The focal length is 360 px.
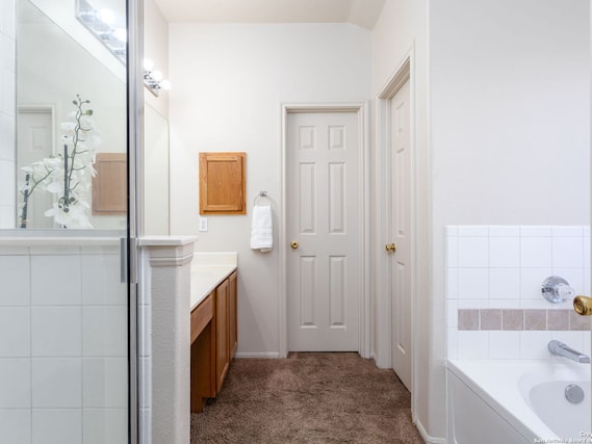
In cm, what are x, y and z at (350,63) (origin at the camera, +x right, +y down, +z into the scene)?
(43, -127, 286)

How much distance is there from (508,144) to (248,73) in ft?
6.49

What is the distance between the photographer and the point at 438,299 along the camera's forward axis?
1.70 metres

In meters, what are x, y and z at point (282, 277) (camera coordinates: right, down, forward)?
(-0.11, 0.44, 2.85)

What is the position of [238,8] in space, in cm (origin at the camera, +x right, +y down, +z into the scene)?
(-43, -160, 266)

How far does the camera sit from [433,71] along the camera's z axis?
169 cm

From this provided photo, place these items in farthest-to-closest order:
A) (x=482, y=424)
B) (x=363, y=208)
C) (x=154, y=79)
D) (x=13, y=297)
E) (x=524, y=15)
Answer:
1. (x=363, y=208)
2. (x=154, y=79)
3. (x=524, y=15)
4. (x=482, y=424)
5. (x=13, y=297)

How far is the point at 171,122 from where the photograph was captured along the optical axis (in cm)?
283

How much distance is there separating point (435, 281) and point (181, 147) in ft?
7.02

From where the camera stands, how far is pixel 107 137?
3.39 feet

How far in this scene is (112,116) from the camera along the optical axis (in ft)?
3.40

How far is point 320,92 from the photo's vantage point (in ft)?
9.39

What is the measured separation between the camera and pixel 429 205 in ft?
5.71

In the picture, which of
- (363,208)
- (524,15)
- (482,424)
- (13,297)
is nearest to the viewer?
(13,297)

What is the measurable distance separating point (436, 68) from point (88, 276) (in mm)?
1671

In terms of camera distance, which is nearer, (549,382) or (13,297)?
(13,297)

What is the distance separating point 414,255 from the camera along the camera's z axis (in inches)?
75.7

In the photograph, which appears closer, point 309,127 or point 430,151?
point 430,151

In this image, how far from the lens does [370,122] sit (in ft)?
9.33

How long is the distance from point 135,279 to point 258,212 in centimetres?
173

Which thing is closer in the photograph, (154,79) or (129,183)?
(129,183)

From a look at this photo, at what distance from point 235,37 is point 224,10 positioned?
21 centimetres

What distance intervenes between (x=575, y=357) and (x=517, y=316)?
0.26 m
